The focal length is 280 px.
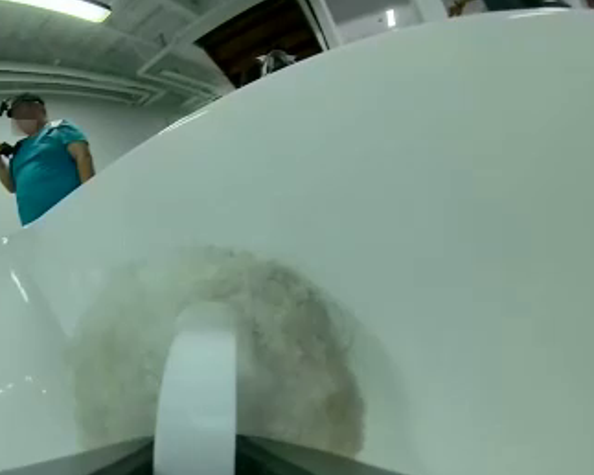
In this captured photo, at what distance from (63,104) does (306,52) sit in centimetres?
288.8

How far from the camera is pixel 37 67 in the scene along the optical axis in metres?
1.78

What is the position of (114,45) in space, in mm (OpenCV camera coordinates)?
(-1785, -2246, 2461)

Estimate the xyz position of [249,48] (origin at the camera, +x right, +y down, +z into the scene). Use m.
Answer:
(-0.450, -2.328, 3.242)

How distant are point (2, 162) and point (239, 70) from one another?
3085 millimetres

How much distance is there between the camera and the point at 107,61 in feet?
8.55

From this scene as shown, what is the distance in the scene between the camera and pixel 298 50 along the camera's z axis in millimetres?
3325

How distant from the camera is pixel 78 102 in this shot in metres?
2.56

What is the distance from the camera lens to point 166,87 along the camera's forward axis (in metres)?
3.44

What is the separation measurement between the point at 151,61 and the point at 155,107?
3.736 feet

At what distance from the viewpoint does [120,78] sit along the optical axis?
2745 mm

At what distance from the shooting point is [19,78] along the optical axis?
1.68 metres

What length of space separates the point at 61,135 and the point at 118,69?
2350 mm

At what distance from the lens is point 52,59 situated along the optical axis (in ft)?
6.73

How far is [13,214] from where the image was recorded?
67.43 inches

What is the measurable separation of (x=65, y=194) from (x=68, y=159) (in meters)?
0.21

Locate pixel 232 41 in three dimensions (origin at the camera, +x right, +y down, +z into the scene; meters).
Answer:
(-0.623, -2.392, 3.130)

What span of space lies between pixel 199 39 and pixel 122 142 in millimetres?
1566
